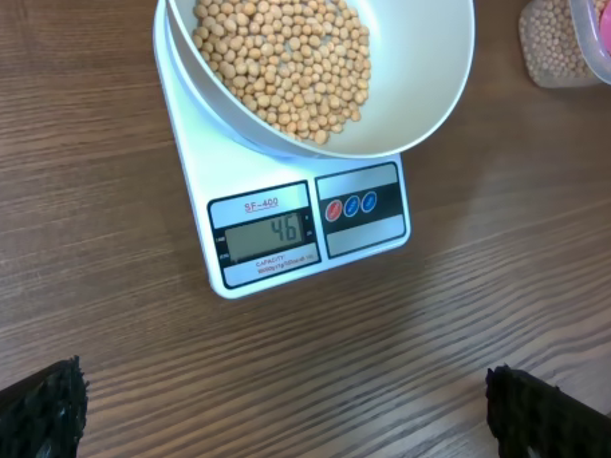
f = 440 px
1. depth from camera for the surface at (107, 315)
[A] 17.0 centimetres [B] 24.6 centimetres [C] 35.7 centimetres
[B] 24.6 centimetres
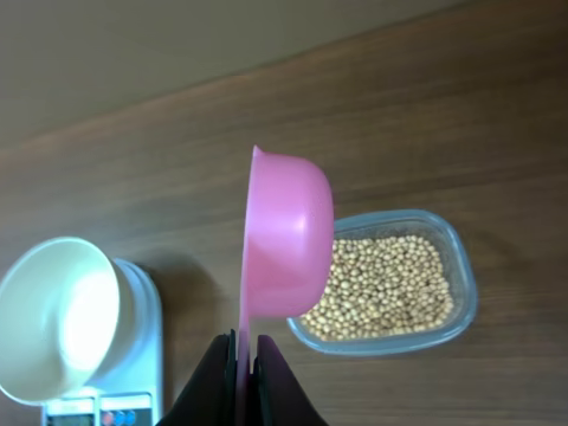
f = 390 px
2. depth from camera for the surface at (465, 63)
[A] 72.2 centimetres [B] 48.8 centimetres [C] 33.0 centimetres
[B] 48.8 centimetres
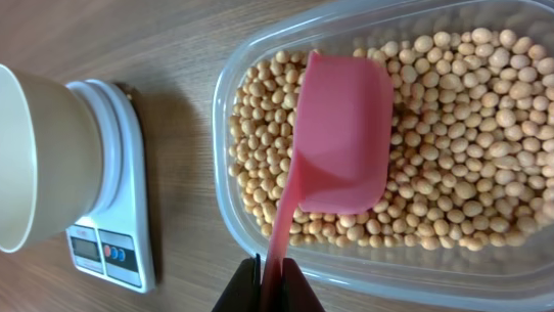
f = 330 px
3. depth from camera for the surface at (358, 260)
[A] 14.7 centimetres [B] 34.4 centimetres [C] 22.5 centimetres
[A] 14.7 centimetres
